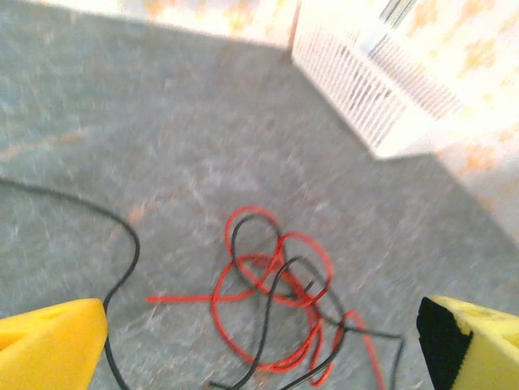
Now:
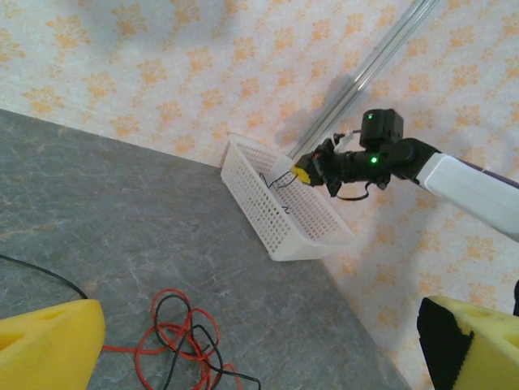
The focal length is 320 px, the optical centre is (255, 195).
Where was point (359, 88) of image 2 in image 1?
out of view
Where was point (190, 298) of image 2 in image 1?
[278, 217]
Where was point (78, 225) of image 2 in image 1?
[110, 132]
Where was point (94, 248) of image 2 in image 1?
[136, 160]
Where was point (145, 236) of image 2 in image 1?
[204, 140]
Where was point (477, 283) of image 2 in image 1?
out of view
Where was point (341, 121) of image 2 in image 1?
out of view
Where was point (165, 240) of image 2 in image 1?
[232, 143]
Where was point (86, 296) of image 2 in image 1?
[130, 228]
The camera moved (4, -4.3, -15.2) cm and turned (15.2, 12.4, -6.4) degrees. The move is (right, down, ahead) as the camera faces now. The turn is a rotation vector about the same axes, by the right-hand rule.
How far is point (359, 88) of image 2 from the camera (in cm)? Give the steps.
In image 1: out of view, so can't triangulate
Estimated depth ~ 84.7 cm
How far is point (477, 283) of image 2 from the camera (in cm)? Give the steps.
In image 1: out of view, so can't triangulate
Estimated depth ~ 63.3 cm
